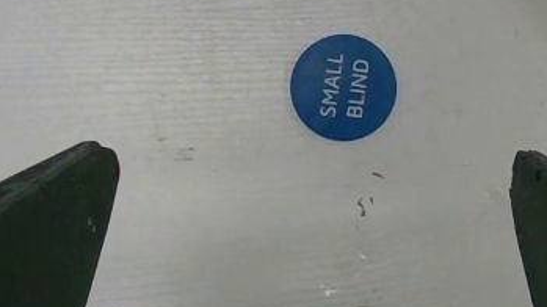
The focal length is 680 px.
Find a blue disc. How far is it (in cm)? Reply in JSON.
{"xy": [344, 80], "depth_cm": 31.4}
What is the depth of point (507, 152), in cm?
31.9
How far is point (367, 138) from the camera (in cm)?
31.4
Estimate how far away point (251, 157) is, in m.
0.31
